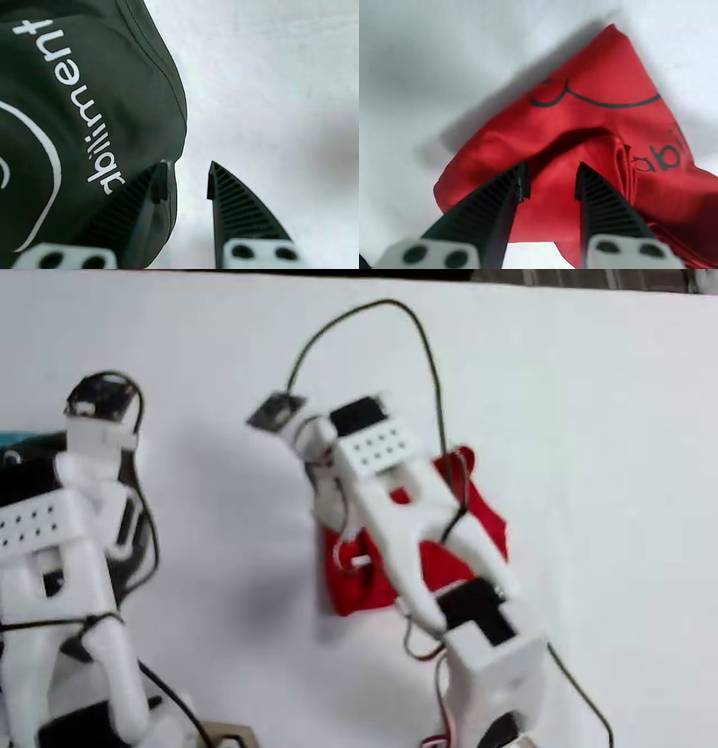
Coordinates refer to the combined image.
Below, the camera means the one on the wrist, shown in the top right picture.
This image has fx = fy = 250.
From the red shirt at 595,112, how far is the spot at pixel 568,136? Tell me briefly.
Around 21 millimeters.
Is the red shirt at 595,112 less than 100 millimeters out from the lens?
no
Is the spot at pixel 545,260 or the spot at pixel 542,83 the nearer one? Tell me briefly.
The spot at pixel 542,83 is closest.
What's the spatial distance between the spot at pixel 504,179 and the spot at pixel 542,83? Tell me briefly.
That's roughly 59 millimeters.
Where along the depth axis is the spot at pixel 538,90, counting from the camera? Tell me briefly.
Approximately 142 millimeters.
